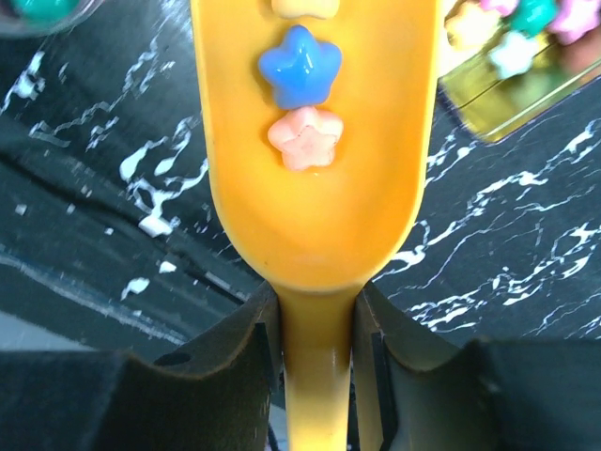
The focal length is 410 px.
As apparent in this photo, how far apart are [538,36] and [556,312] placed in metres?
0.267

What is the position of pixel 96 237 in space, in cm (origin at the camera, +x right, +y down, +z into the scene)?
(-14.0, 0.8, 28.7)

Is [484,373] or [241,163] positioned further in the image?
[241,163]

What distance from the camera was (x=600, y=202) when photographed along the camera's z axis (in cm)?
29.2

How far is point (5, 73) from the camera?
8.58 inches

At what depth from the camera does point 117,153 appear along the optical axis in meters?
0.247

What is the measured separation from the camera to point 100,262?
0.300 m

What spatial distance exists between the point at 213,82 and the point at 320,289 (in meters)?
0.064

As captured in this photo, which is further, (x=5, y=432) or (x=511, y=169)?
(x=511, y=169)

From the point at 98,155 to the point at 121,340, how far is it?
17.1 cm

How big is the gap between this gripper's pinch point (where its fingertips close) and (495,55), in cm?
16.0

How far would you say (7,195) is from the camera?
0.866 ft

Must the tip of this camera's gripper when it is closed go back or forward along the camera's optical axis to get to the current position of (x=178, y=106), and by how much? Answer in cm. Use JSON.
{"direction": "forward", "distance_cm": 8.4}

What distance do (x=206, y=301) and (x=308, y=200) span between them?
225 millimetres

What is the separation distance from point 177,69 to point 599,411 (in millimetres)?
232

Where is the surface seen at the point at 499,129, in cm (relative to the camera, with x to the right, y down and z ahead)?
(10.2, -4.9, 20.3)

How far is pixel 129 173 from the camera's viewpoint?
0.839ft

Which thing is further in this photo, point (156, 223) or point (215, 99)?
point (156, 223)

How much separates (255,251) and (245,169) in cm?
2.6

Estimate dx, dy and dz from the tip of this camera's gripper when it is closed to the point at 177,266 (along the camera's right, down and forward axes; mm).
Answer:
(-99, 10, 160)

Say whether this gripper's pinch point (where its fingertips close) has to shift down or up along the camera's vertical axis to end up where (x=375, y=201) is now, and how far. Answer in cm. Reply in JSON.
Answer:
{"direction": "up", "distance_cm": 2.8}

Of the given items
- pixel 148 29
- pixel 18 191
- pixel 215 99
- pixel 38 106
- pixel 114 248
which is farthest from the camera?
pixel 114 248

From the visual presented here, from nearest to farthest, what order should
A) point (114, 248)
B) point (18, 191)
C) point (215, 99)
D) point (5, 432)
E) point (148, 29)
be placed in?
1. point (5, 432)
2. point (215, 99)
3. point (148, 29)
4. point (18, 191)
5. point (114, 248)

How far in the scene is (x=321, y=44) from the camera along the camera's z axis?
4.45 inches

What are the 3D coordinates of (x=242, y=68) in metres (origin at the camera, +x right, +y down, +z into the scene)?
(-0.016, -0.044, 0.115)

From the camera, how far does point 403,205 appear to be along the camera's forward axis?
0.384 ft

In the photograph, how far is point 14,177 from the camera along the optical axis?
0.845 feet
